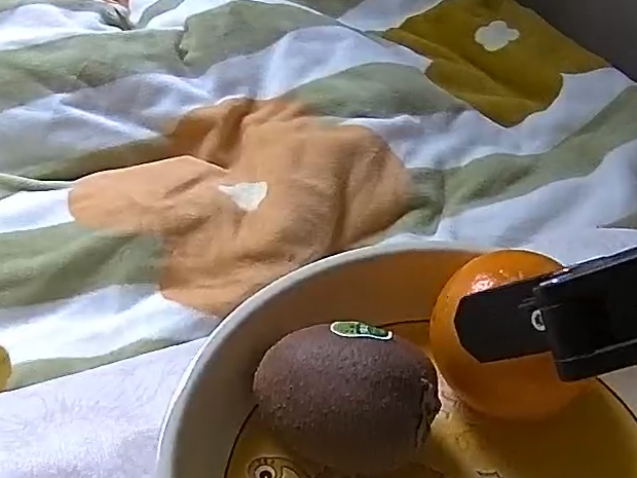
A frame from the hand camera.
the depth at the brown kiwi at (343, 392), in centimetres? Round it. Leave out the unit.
23
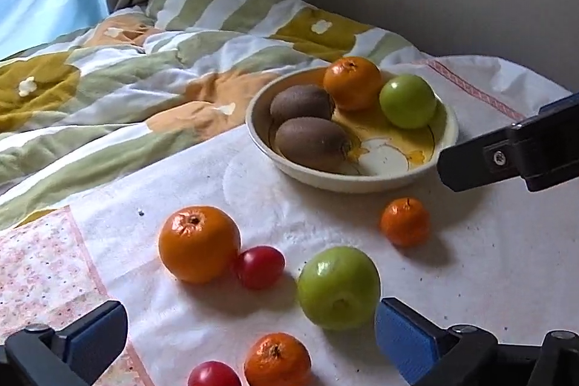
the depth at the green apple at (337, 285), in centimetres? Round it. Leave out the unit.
26
